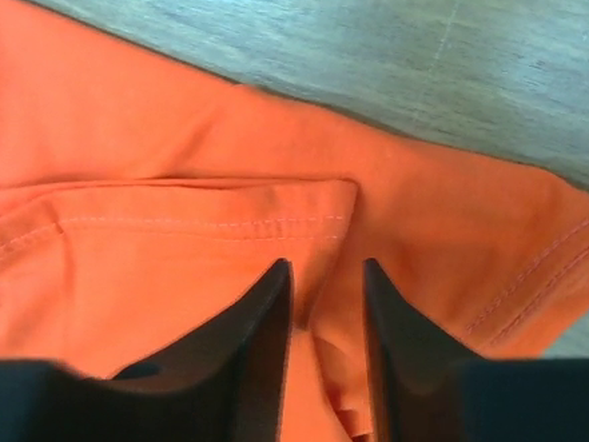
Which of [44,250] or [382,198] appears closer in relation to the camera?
[382,198]

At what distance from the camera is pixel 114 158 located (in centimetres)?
19.3

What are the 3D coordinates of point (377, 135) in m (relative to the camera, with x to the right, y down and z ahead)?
(0.025, -0.026, 0.158)

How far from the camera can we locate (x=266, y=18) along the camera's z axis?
0.166 metres

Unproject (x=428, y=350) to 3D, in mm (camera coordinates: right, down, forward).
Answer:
(21, 21, 83)

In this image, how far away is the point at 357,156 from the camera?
0.161 meters

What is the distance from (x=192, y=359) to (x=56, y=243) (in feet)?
0.462

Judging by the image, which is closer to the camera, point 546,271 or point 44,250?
point 546,271

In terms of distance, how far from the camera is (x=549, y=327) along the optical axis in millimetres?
165

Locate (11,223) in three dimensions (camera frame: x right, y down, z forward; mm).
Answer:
(-103, 1, 203)

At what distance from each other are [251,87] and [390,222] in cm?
6.2

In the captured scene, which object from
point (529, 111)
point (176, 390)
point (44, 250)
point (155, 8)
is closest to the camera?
point (176, 390)

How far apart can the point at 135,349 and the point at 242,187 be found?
83mm

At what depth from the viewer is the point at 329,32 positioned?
0.162m

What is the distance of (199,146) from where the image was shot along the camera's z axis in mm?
179

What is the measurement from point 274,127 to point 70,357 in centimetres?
13.2

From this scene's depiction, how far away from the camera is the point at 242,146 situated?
0.569ft

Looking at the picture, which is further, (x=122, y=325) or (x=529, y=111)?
(x=122, y=325)

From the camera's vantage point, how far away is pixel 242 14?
0.168m

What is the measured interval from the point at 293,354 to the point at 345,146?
7.2cm

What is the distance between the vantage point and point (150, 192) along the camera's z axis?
184 mm

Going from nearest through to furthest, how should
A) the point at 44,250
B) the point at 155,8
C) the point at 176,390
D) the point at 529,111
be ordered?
the point at 176,390
the point at 529,111
the point at 155,8
the point at 44,250

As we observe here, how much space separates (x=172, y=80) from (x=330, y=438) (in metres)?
0.135
